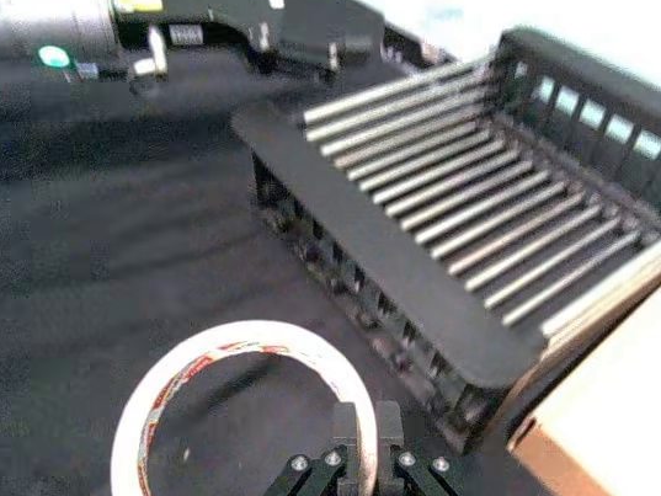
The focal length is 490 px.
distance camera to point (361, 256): 21.6cm
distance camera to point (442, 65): 47.1cm
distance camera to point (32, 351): 28.0cm
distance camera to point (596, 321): 23.7cm
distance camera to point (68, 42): 28.0cm
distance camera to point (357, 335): 28.9cm
